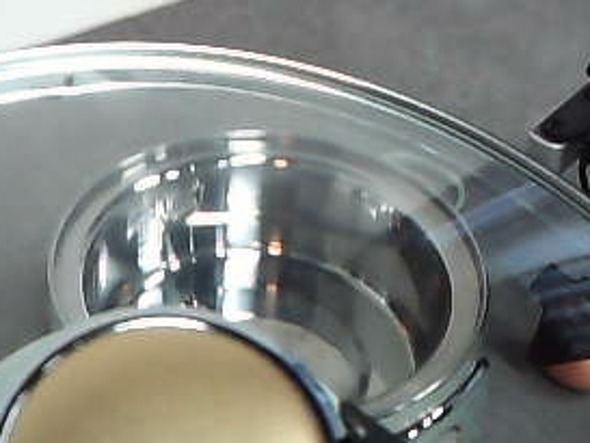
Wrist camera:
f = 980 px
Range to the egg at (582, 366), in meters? 0.628 m
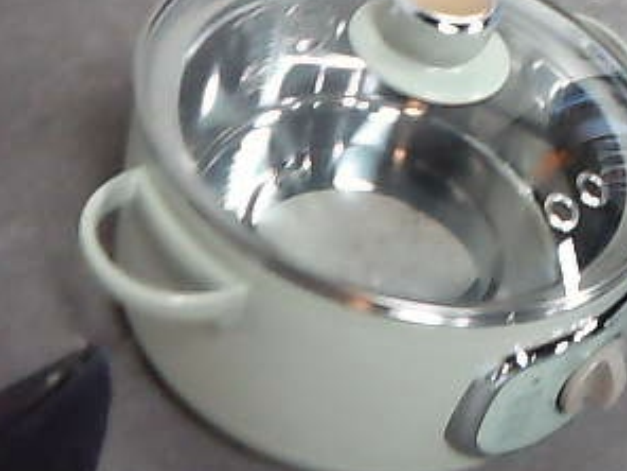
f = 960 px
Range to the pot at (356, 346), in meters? 0.350 m
